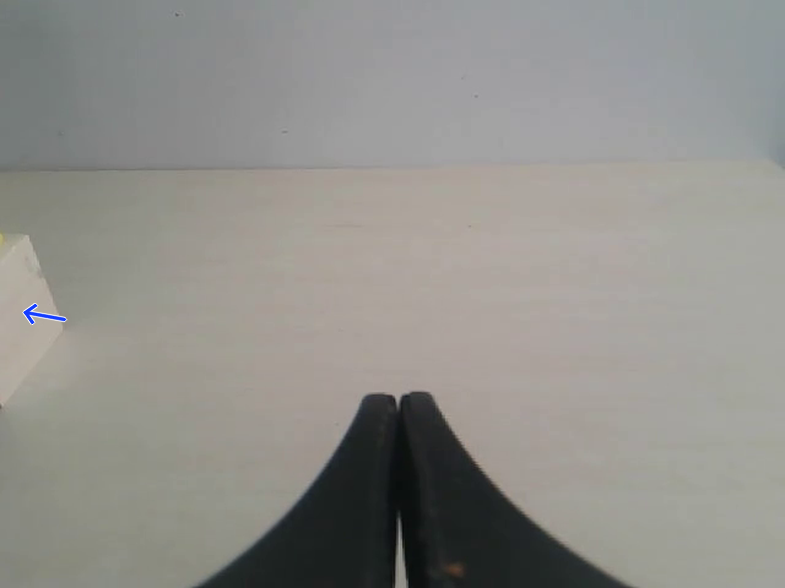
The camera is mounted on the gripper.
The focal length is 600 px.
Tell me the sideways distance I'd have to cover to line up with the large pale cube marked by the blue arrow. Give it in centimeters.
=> left: 23.9 cm
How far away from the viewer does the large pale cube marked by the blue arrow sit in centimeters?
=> 40.2 cm
